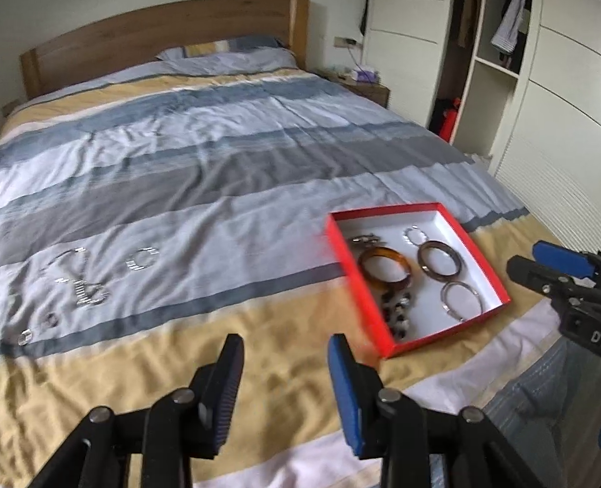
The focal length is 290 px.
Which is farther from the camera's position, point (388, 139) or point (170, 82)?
point (170, 82)

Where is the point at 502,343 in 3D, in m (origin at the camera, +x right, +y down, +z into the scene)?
(0.266, 0.122, 0.291)

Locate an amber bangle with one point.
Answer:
[385,266]

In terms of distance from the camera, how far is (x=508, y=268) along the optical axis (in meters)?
0.166

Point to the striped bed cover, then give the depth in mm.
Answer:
(206,162), 546 mm

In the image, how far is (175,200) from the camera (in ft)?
1.468

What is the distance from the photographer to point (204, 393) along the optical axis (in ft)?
0.242

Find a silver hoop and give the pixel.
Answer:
[462, 299]

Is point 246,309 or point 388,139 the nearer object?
point 246,309

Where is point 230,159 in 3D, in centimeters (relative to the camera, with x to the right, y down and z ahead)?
(-14.0, -17.4, 55.8)

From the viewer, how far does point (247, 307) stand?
31.1 cm

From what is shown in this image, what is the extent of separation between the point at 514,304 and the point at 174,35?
190.0 cm

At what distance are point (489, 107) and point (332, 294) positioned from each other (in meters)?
1.741

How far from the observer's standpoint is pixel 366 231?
421 millimetres

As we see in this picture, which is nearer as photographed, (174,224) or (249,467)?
(249,467)

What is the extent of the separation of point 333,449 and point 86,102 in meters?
1.516

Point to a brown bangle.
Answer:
[440,258]

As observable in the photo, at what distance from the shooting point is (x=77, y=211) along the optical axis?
0.412 m

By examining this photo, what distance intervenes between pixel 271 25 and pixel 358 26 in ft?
2.241

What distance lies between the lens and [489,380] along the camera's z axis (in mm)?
257

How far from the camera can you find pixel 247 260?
0.364 m
